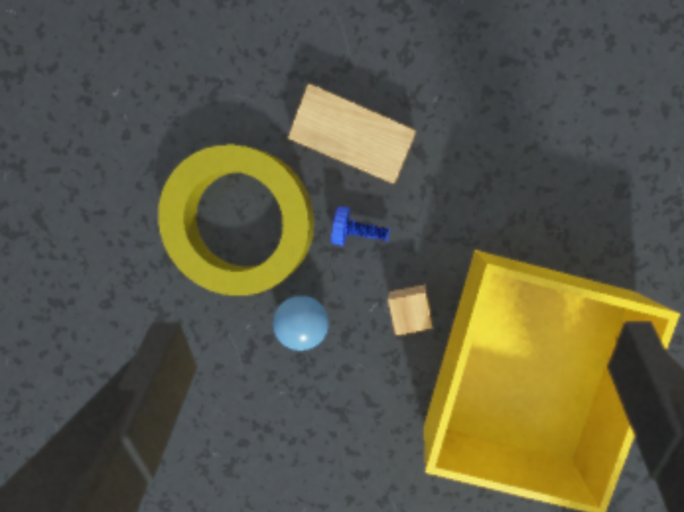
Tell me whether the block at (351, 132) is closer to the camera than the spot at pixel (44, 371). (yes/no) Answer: yes
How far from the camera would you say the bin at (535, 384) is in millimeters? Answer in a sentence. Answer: The bin at (535, 384) sits 412 millimeters from the camera.
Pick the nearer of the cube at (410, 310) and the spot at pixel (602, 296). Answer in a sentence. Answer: Looking at the cube at (410, 310) and the spot at pixel (602, 296), the camera sits closer to the spot at pixel (602, 296).
